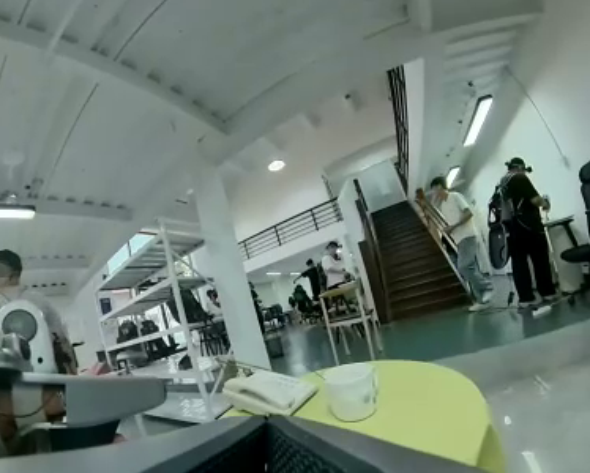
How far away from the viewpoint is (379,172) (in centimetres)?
693.5

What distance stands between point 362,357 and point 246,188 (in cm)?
724.9

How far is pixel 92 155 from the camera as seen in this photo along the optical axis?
188.6 centimetres

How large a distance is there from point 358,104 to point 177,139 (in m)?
5.548

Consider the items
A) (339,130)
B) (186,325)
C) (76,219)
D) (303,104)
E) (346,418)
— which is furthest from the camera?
(339,130)

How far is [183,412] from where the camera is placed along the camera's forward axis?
1626 mm

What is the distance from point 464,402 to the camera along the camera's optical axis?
30.8 centimetres

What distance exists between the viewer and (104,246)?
3275mm

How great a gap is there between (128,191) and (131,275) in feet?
3.492

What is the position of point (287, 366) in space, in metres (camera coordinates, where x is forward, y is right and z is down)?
(2.285, -0.055, 1.378)

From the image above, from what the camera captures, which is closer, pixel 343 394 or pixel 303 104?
pixel 343 394

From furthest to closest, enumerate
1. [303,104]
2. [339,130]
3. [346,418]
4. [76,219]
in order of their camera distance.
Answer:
[339,130], [76,219], [303,104], [346,418]

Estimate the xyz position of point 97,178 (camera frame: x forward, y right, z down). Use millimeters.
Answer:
(2186, -2134, -762)

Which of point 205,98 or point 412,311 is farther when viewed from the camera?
point 412,311

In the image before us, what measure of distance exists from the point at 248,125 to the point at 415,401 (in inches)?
92.70

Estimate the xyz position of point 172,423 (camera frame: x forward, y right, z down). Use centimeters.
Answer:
(166.8, -119.8, 178.7)

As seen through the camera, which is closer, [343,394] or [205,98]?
[343,394]

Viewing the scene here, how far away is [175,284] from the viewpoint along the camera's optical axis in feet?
5.503

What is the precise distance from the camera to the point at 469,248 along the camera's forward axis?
268.3cm

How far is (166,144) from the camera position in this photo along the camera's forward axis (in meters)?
2.251

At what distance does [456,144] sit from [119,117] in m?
4.371

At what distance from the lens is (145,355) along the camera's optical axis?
2460 millimetres

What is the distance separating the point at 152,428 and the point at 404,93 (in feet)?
16.701
